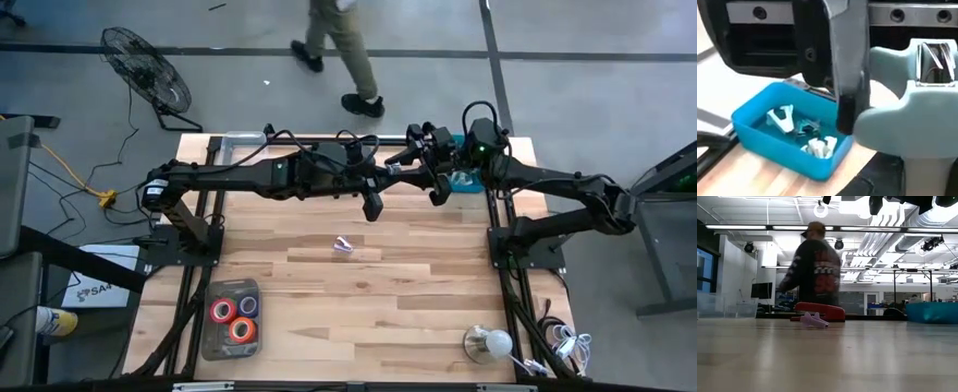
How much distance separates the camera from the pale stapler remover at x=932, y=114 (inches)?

2.6 inches.

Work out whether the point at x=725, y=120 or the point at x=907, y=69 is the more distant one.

The point at x=725, y=120.

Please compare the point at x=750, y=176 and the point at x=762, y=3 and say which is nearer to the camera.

The point at x=762, y=3.

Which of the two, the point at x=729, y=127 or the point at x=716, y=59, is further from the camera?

The point at x=716, y=59.

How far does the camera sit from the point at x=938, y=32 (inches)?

5.4 inches.

